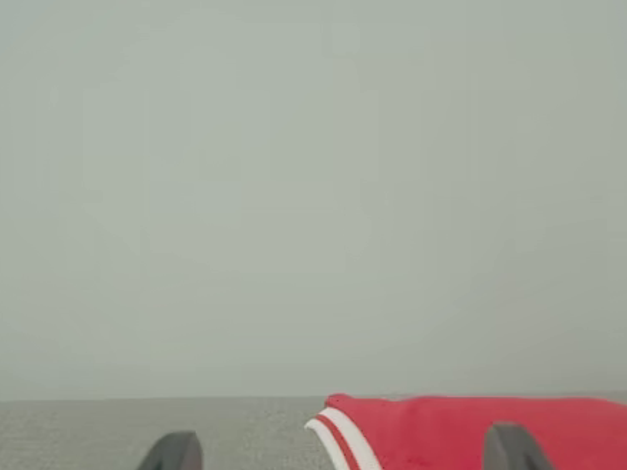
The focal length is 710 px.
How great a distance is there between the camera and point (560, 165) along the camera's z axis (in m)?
0.525

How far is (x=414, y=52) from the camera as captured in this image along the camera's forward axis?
0.519m

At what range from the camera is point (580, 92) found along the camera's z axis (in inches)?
20.15

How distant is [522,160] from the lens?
527 millimetres

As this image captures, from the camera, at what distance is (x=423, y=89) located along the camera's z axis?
0.523 metres
